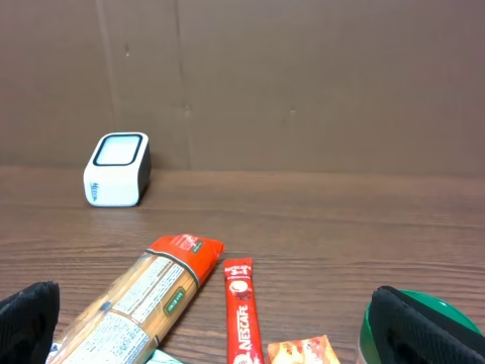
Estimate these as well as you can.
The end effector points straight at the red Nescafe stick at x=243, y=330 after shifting 2.5 cm to the right and 17.2 cm down.
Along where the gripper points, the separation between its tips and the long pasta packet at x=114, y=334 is 11.5 cm.
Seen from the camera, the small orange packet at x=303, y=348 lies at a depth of 25.4 cm.
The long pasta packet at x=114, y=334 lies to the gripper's left.
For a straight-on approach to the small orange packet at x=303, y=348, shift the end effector 6.9 cm to the right and 15.3 cm down.
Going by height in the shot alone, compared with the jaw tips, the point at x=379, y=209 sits higher.
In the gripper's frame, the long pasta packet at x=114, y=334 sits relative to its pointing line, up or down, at 15.0 cm down.
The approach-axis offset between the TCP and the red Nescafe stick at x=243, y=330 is 13.9 cm.
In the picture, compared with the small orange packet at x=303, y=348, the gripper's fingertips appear higher.
